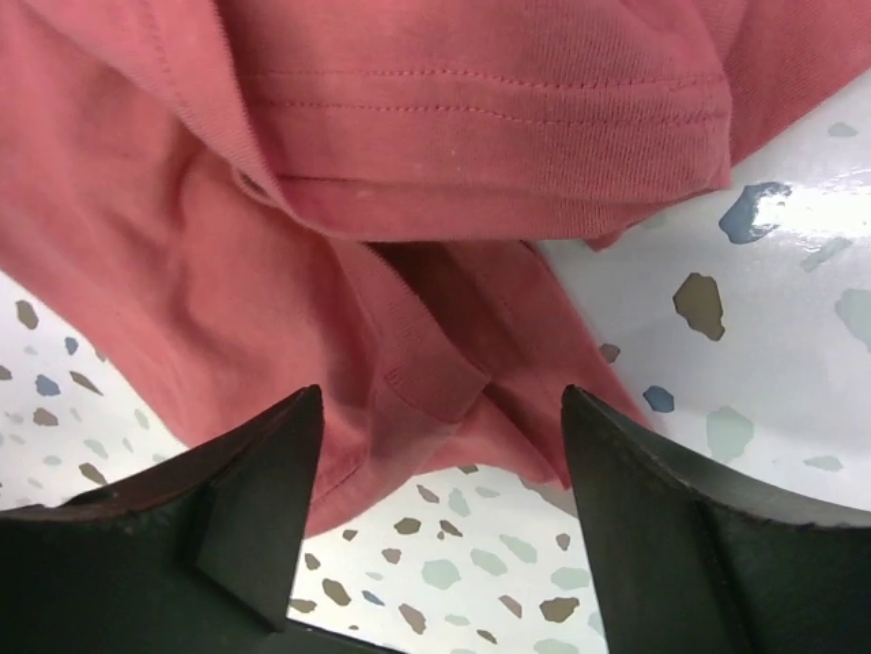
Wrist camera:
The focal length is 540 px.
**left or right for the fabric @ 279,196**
Left, judging by the image.

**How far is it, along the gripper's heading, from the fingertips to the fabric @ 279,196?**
I'd say 0.7 cm.

